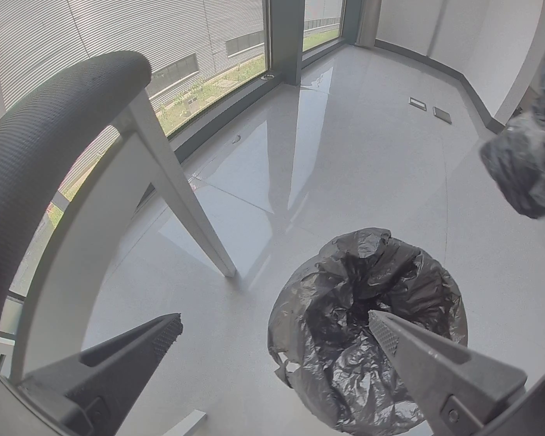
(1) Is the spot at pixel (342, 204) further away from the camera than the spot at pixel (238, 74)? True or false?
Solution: False
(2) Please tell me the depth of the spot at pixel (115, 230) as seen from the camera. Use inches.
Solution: 4.7
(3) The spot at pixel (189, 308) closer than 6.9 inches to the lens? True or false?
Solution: False
